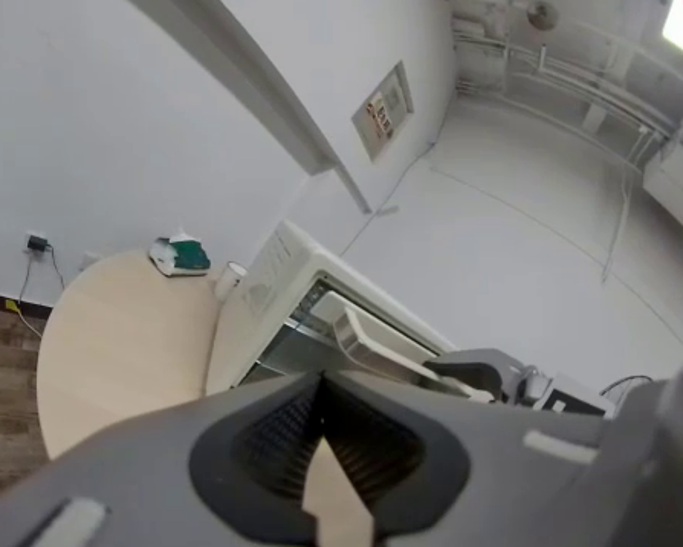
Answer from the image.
I'd like to know the distance between point (419, 178) and point (446, 100). In millimeters, please. Roughly is fine. Answer: 843 mm.
Is point (335, 188) or point (419, 356) the nearer one? Answer: Point (419, 356).
Camera-to-point (419, 178) range, in millimeters? Roughly is fine. Answer: 1840 mm.
Depth-wise, which is further back, point (446, 100) or point (353, 344)? Answer: Point (446, 100).
